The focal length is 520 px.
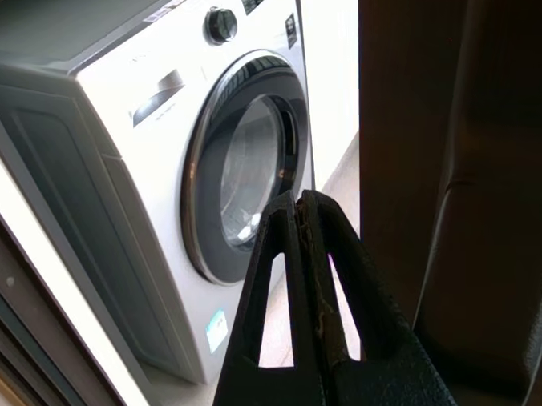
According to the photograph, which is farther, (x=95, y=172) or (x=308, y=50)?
(x=308, y=50)

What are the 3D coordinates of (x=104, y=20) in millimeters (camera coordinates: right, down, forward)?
(-262, -285, 812)

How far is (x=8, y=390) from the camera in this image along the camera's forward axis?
2.306ft

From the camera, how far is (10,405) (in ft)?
2.351

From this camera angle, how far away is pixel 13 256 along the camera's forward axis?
64.0 cm

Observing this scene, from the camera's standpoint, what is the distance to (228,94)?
93.1 centimetres

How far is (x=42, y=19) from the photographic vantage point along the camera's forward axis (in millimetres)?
847

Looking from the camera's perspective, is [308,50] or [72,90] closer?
[72,90]

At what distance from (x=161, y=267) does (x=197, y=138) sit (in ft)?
0.783

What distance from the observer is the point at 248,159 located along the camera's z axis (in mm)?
1107

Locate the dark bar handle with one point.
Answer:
(510, 176)

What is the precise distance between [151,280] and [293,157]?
45.7 cm

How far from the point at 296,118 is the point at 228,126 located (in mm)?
267

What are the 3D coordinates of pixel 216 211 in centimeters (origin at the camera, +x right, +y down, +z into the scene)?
(-10.6, 1.5, 96.3)

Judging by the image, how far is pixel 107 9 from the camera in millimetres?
851

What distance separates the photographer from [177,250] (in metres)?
0.924

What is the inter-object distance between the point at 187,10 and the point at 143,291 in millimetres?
528
